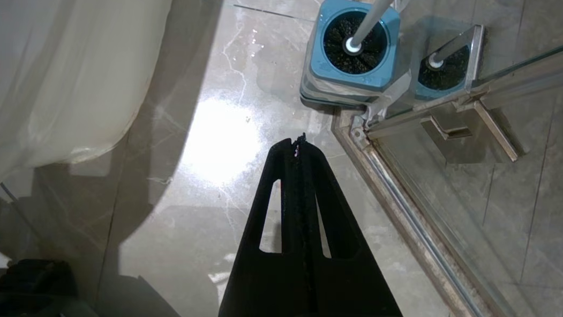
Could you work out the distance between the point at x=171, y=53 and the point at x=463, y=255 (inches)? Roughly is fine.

23 inches.

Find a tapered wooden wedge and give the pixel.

I don't see any tapered wooden wedge in this image.

